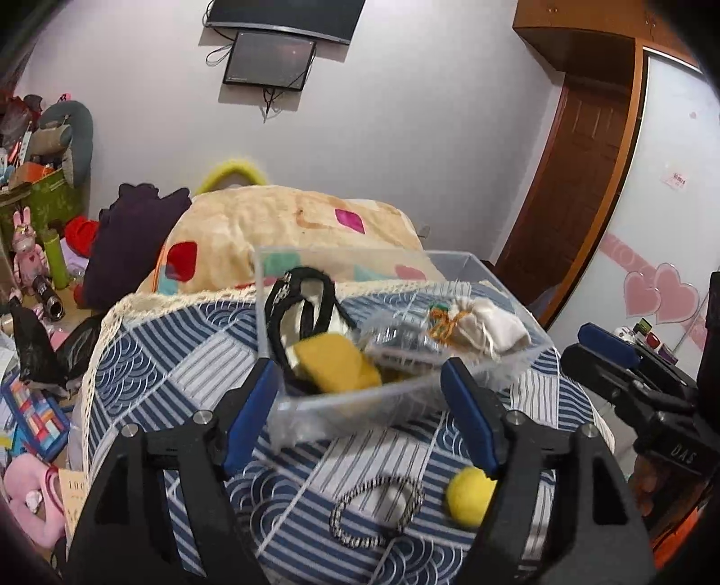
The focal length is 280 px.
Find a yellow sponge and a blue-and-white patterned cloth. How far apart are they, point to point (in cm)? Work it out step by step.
Yellow sponge: at (328, 358), depth ≈ 18.5 cm
Blue-and-white patterned cloth: at (168, 366), depth ≈ 19.5 cm
Gap across the image ≈ 14.9 cm
Depth gap = 19.5 - 18.5 = 1.0 cm
Straight-line distance = √(gap across the image² + depth gap²) = √(14.9² + 1.0²) = 14.9 cm
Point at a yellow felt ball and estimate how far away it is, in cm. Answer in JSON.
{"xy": [468, 492], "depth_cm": 13.8}
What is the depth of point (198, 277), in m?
0.481
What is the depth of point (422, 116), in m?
1.374
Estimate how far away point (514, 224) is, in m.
2.086
